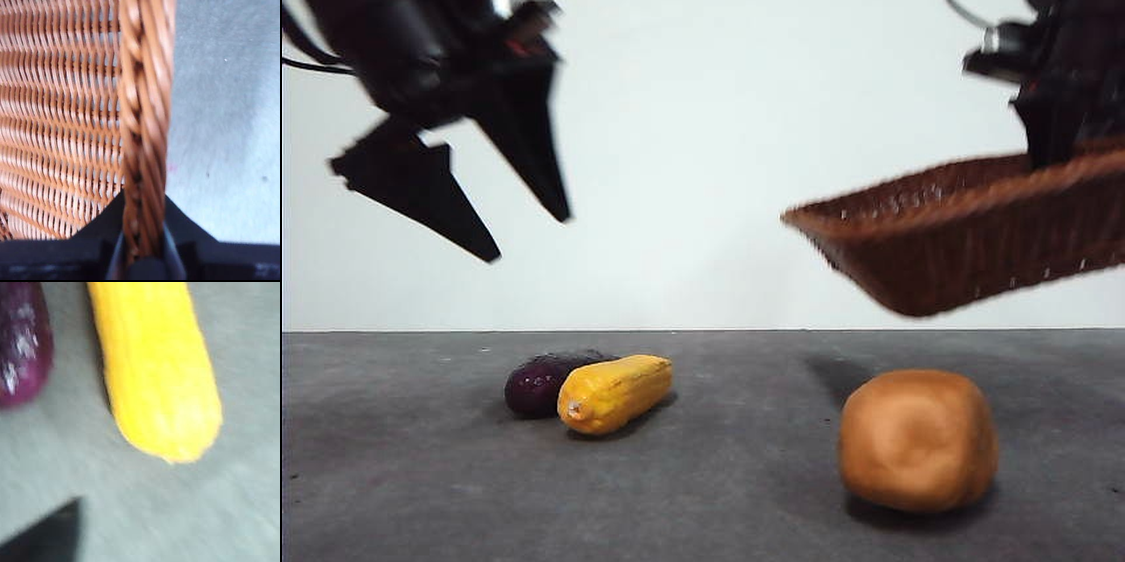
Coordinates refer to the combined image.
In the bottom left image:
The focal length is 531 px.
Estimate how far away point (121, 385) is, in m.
0.221
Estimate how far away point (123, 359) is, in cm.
22.0
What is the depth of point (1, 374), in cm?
20.2
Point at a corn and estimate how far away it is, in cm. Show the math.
Position in the image: (148, 306)
Edges: (94, 316), (189, 293)
Span in the image = sqrt((189 - 94)^2 + (316 - 293)^2) = 98 px
Actual span: about 4.2 cm
Distance from the camera = focal length * actual span / span in the image = 531 * 4.2 / 98 = 22.8 cm
